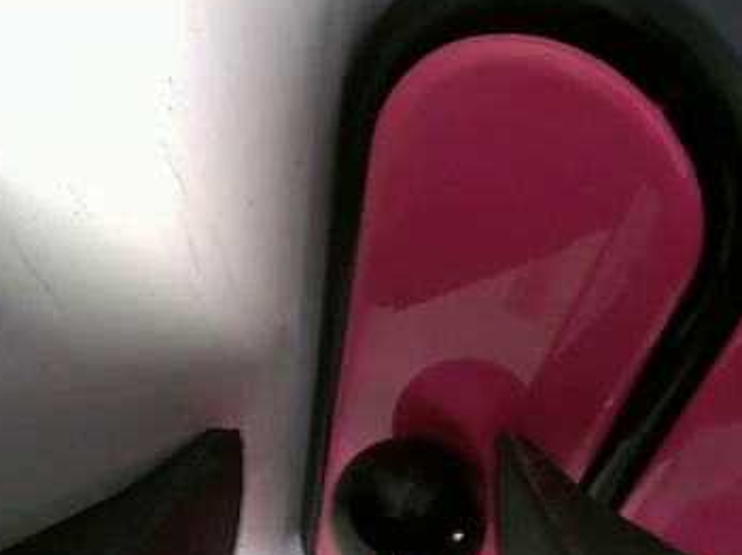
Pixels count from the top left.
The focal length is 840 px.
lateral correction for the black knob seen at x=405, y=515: 0.8cm to the right
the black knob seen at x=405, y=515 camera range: 14.3cm
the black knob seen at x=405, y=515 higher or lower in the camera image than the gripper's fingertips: lower
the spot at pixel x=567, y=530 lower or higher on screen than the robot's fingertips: lower
